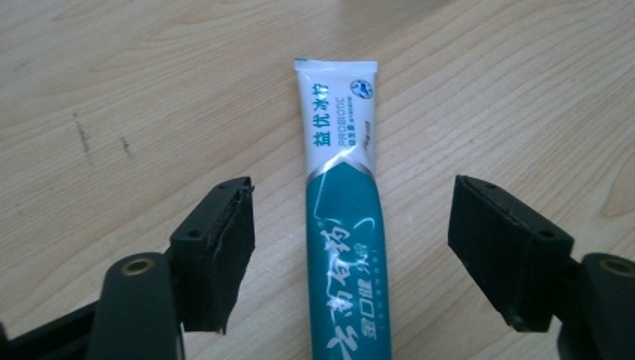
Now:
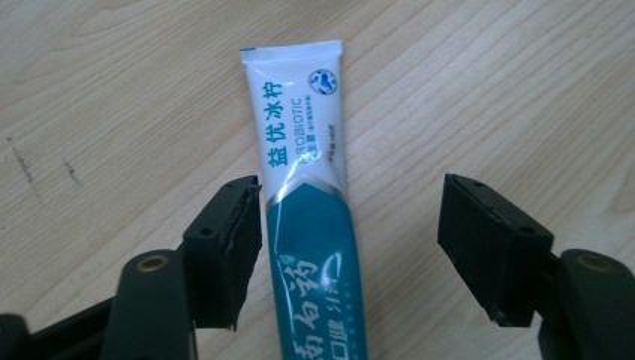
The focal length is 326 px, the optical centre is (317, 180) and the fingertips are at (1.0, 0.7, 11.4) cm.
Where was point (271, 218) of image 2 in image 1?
[312, 188]
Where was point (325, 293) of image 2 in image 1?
[356, 256]
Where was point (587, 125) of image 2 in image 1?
[576, 145]
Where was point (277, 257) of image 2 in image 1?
[317, 220]
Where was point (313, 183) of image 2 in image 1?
[351, 163]
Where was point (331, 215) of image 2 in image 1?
[363, 191]
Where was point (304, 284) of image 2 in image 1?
[338, 246]
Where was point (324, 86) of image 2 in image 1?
[362, 91]
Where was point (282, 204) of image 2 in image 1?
[325, 175]
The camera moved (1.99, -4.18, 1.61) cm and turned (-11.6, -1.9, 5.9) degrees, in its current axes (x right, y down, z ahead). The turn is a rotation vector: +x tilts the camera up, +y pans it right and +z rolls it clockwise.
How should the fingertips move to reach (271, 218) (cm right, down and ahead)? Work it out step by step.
Match in image 1: (312, 188)
Lens distortion: small
With the camera's turn undone = (312, 188) rotated by (11.6, 1.9, -5.9) degrees = (320, 121)
Disparity in y = 121 - 218 = -97 px
Pixels from centre = 121 - 180 = -59 px
Depth = (focal length × move down - pixels from centre × move ahead) / disparity = (326 × (-4.18) - (-59) × 1.61) / (-97) = (-1362.68 - (-94.99)) / (-97) = -1267.69 / (-97) = 13.1 cm
Right of the camera = (x - centre x) × depth / focal length = (271 - 317) × 13.1 / 326 = -1.8 cm
Down from the camera = (y - centre y) × depth / focal length = (218 - 180) × 13.1 / 326 = 1.5 cm
From the fingertips = (right, down, depth) - fingertips = (-1.8, 1.5, 13.1) - (1.0, 0.7, 11.4) = (-2.8, 0.8, 1.7) cm
Between the fingers? maybe
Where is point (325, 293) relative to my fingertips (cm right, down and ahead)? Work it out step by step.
Match in image 1: (356, 256)
Lens distortion: small
With the camera's turn undone = (356, 256) rotated by (11.6, 1.9, -5.9) degrees = (370, 184)
Disparity in y = 184 - 293 = -109 px
Pixels from centre = 184 - 180 = 4 px
Depth = (focal length × move down - pixels from centre × move ahead) / disparity = (326 × (-4.18) - 4 × 1.61) / (-109) = (-1362.68 - 6.44) / (-109) = -1369.12 / (-109) = 12.6 cm
Right of the camera = (x - centre x) × depth / focal length = (325 - 317) × 12.6 / 326 = 0.3 cm
Down from the camera = (y - centre y) × depth / focal length = (293 - 180) × 12.6 / 326 = 4.4 cm
From the fingertips = (right, down, depth) - fingertips = (0.3, 4.4, 12.6) - (1.0, 0.7, 11.4) = (-0.7, 3.7, 1.2) cm
Between the fingers? no
